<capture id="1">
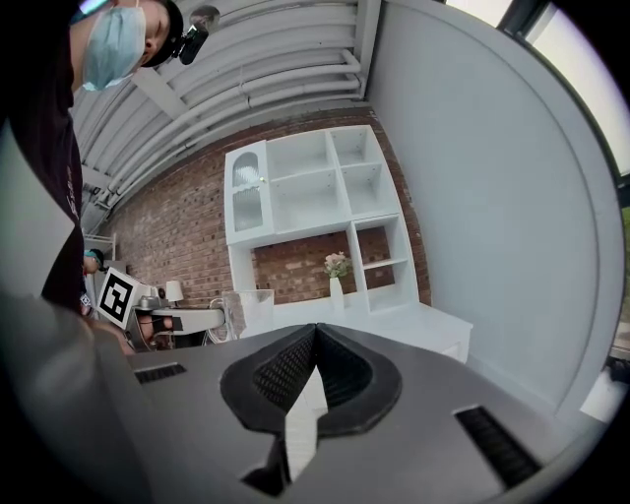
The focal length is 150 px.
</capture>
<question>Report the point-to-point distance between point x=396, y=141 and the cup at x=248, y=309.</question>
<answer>Around 153.0 cm</answer>
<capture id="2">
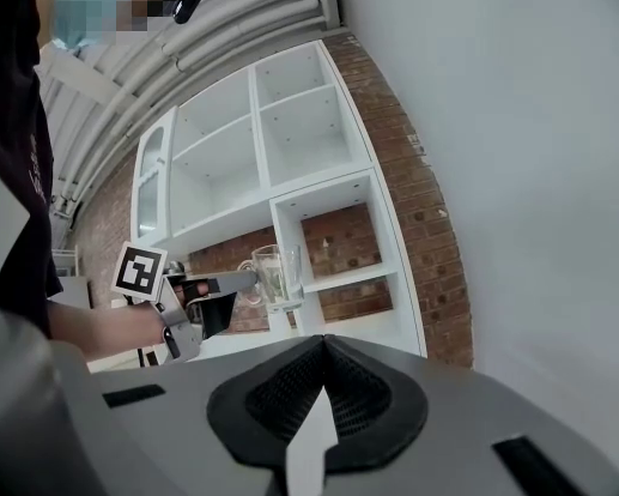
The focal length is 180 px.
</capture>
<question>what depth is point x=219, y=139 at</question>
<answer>Around 58.9 cm</answer>
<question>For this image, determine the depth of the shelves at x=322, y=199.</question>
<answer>Around 52.5 cm</answer>
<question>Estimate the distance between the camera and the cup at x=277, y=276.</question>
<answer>Around 27.4 cm</answer>
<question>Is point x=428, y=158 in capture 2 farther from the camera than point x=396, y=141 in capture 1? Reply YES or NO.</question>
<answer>NO</answer>
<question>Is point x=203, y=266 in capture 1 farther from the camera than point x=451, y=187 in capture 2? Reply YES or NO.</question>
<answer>YES</answer>
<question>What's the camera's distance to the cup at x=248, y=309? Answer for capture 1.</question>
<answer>Around 20.3 cm</answer>
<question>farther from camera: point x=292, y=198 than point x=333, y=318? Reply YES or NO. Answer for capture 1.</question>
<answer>YES</answer>
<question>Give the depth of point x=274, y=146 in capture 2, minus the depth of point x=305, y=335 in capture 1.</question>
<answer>50.5 cm</answer>
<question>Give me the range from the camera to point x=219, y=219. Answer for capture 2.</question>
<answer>Around 53.6 cm</answer>
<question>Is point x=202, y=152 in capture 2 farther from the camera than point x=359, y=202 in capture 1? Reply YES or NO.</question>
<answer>NO</answer>
